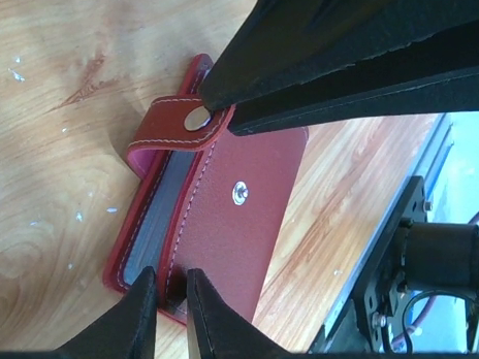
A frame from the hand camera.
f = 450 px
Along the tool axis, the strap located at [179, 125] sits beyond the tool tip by 2.9 centimeters.
